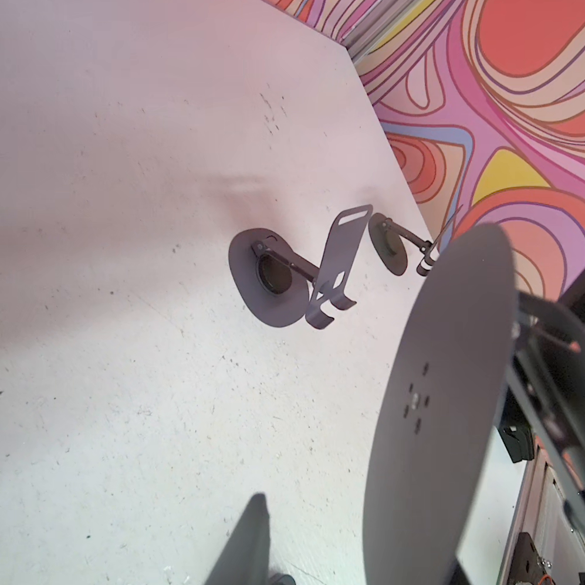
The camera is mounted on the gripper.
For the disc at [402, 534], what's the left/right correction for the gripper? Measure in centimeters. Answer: right 1.6 centimetres
